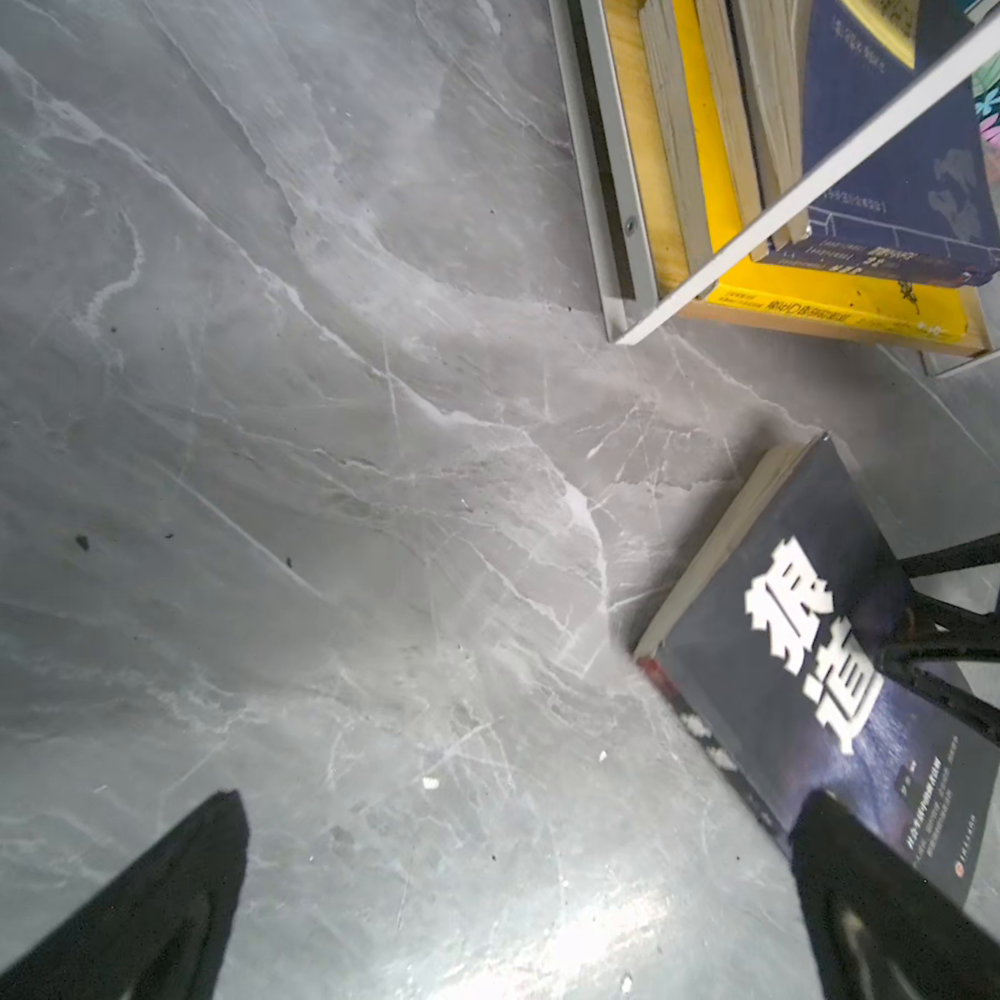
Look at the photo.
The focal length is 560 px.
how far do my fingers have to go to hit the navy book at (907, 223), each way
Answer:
Travel 18.6cm right, 8.2cm up and 22.7cm forward.
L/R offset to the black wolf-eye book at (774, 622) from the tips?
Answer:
11.5cm right, roughly.
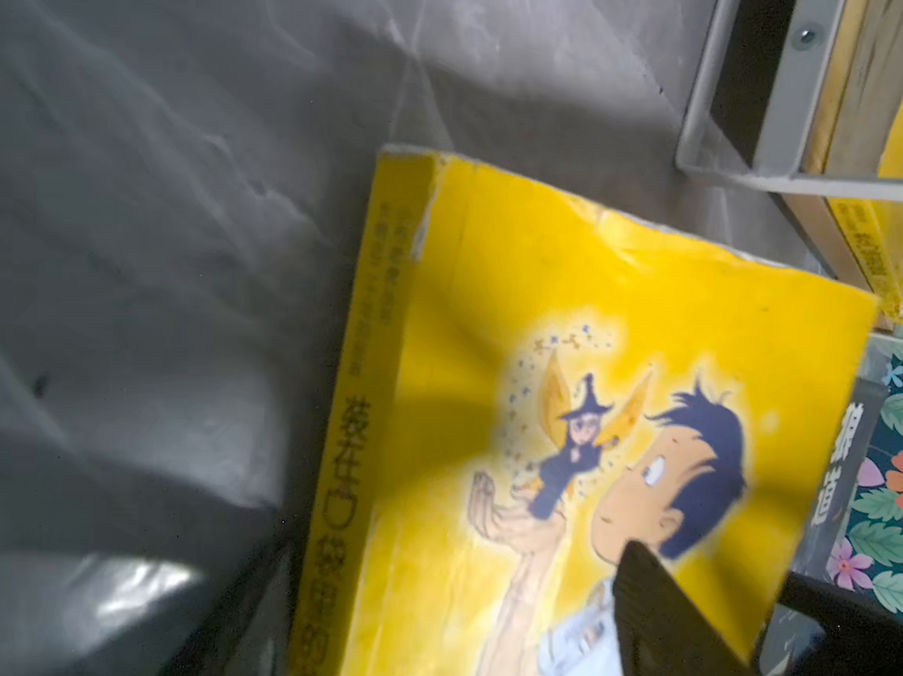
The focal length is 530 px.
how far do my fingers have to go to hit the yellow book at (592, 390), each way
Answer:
Travel 2.7cm right, 2.4cm up and 1.9cm forward.
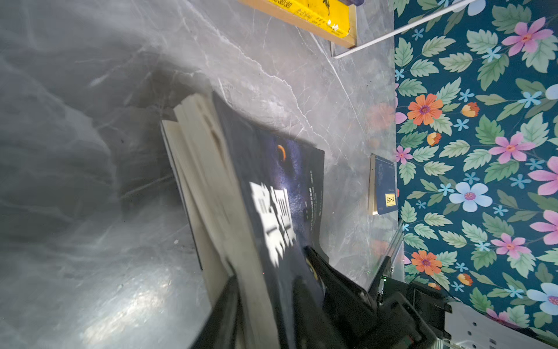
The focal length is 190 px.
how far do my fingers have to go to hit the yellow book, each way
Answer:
Travel 6.3cm right, 13.7cm up and 18.2cm forward.
